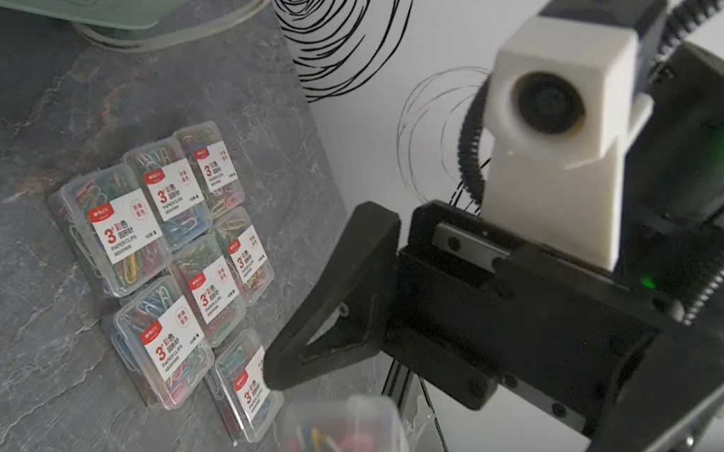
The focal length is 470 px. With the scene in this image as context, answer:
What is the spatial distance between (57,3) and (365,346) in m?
0.257

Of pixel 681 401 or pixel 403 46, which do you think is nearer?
pixel 681 401

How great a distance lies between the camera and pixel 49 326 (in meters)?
0.252

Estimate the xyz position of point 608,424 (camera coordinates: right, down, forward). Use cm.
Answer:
(6.5, 4.9, 12.8)

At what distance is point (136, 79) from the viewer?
0.357 m

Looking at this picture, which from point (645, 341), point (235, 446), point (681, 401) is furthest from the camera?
point (235, 446)

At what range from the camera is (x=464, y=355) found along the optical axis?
7.83 inches

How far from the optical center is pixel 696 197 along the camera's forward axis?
0.196 meters

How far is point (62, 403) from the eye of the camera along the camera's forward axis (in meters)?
0.248

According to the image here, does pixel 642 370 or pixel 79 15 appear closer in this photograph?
pixel 642 370

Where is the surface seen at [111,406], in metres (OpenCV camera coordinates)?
(-0.152, 0.103, 0.275)

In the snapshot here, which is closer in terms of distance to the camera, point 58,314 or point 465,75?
point 58,314

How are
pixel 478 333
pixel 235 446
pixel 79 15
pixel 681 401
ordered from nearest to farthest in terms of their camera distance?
pixel 681 401
pixel 478 333
pixel 79 15
pixel 235 446

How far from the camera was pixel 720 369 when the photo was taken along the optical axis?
136 millimetres

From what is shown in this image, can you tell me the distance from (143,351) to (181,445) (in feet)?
0.266

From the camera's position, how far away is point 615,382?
0.161 m

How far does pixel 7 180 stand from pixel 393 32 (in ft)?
1.677

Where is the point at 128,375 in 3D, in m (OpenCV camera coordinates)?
(-0.149, 0.089, 0.290)

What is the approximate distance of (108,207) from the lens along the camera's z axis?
0.907 feet

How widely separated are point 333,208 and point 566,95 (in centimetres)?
50.6

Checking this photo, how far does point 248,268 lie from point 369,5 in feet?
1.359

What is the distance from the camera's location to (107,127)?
12.67 inches

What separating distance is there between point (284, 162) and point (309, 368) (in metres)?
0.399
